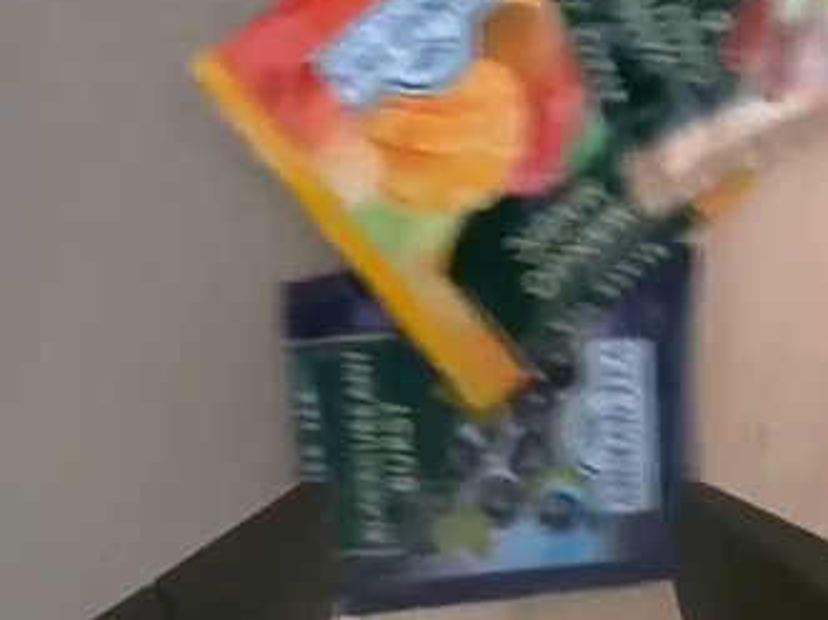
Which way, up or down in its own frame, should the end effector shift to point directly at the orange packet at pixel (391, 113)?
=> Shift up.
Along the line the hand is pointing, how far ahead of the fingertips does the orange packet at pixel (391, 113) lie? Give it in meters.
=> Close to 0.048 m.
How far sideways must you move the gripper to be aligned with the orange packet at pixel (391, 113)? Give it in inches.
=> 0.7 in left, roughly.
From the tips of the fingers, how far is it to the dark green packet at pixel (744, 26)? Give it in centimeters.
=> My estimate: 9.5 cm.
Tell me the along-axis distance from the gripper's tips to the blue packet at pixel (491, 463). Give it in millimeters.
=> Approx. 38 mm.
